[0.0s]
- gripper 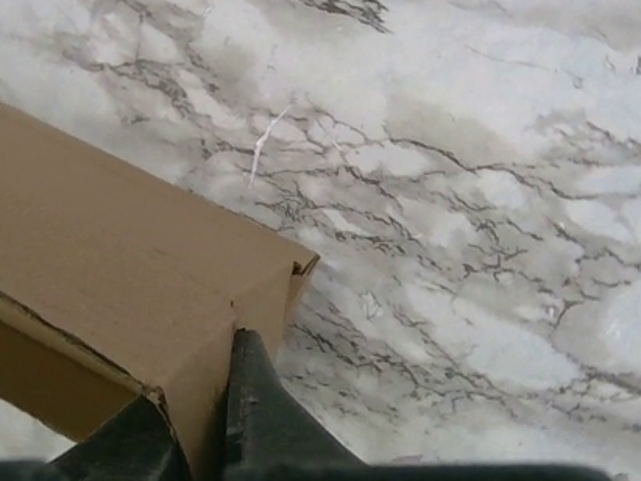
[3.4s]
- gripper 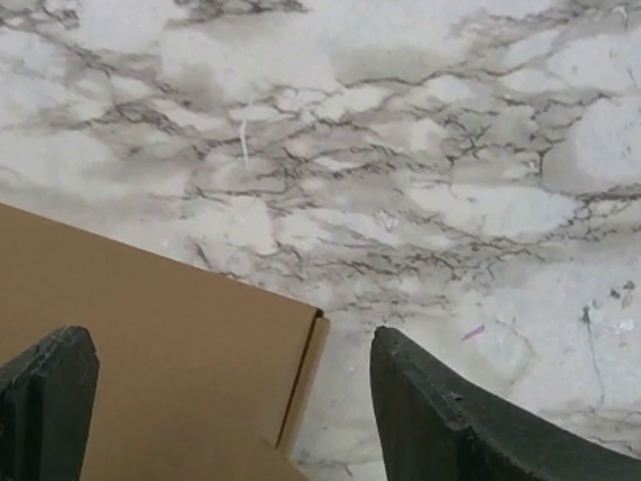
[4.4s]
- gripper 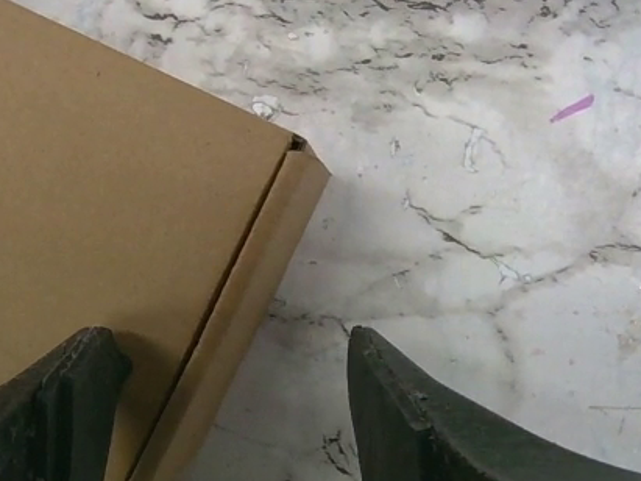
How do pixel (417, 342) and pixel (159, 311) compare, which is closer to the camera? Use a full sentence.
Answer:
Comparing how far pixel (417, 342) and pixel (159, 311) are from the camera, the nearer is pixel (159, 311).
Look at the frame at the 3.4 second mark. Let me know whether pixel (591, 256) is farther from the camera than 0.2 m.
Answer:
yes
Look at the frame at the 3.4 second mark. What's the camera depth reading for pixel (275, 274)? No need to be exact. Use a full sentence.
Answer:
Relative to the camera, pixel (275, 274) sits at a depth of 0.32 m.
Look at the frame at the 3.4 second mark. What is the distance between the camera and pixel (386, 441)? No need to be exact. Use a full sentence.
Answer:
The picture puts pixel (386, 441) at a depth of 0.13 m.
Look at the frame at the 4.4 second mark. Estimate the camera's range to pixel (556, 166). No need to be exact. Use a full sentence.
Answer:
Pixel (556, 166) sits 0.19 m from the camera.
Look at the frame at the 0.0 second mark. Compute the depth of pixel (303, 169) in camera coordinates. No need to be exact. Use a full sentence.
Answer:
The distance from the camera to pixel (303, 169) is 0.29 m.
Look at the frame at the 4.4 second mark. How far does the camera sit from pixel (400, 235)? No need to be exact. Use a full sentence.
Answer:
Measured from the camera, pixel (400, 235) is 0.19 m away.
